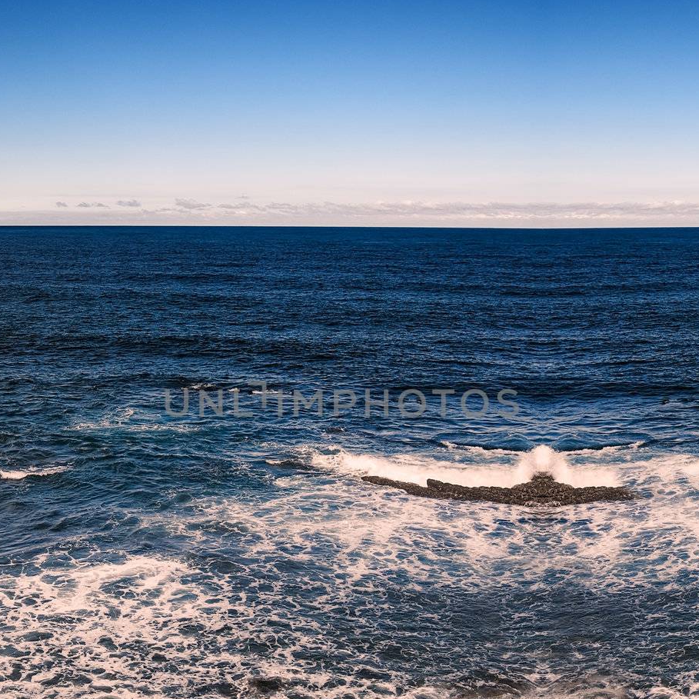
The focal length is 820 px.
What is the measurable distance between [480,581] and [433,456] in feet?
38.4

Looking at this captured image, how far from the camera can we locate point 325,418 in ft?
131

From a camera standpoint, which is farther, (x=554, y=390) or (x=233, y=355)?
(x=233, y=355)

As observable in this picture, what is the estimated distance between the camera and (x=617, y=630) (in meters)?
19.3

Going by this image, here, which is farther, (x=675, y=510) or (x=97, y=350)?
(x=97, y=350)

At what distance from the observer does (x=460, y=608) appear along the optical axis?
20.5 m

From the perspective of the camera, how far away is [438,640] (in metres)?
18.8

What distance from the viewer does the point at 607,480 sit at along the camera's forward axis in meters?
30.6

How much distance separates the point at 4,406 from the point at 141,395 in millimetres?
6843

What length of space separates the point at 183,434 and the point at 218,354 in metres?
20.3

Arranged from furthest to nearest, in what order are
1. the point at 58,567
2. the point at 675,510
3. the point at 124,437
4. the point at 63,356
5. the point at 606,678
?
1. the point at 63,356
2. the point at 124,437
3. the point at 675,510
4. the point at 58,567
5. the point at 606,678

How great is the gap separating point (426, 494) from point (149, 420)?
15819 millimetres

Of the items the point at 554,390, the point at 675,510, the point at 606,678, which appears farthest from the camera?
the point at 554,390

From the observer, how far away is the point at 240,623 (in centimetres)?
1981

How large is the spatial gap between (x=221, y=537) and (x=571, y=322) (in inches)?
2063

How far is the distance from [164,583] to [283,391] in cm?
2432

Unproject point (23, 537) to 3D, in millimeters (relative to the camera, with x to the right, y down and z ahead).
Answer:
(-10072, 5840, 24981)

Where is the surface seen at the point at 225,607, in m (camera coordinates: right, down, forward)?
(-3.17, 6.61, 20.67)

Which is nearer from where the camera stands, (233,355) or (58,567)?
(58,567)

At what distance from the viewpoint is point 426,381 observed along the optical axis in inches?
1891

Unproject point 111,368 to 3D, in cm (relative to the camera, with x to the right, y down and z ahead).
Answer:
(-1479, 126, 5102)

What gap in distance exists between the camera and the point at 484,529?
84.8ft

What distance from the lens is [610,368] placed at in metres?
51.0
